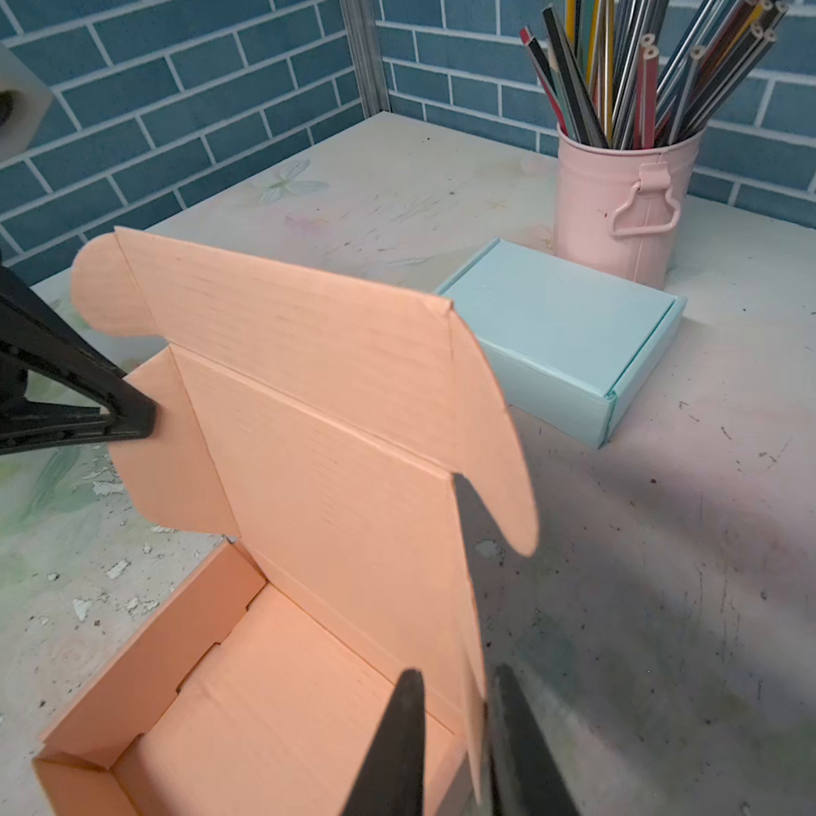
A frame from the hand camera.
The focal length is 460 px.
Current distance from fingertips to the box seen at (576, 330)? (in cm)
Answer: 24.9cm
